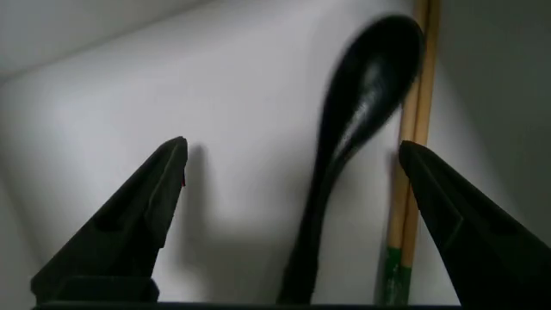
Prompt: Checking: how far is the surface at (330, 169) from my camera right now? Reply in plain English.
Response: The camera sees the surface at (330, 169) at a depth of 5.7 in.

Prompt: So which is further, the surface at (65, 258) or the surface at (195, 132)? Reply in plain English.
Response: Of the surface at (65, 258) and the surface at (195, 132), the one farther from the camera is the surface at (195, 132).

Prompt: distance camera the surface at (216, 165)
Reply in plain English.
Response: The camera is separated from the surface at (216, 165) by 6.0 in.

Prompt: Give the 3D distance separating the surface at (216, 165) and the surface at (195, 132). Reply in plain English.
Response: The estimated distance from the surface at (195, 132) to the surface at (216, 165) is 0.9 in.

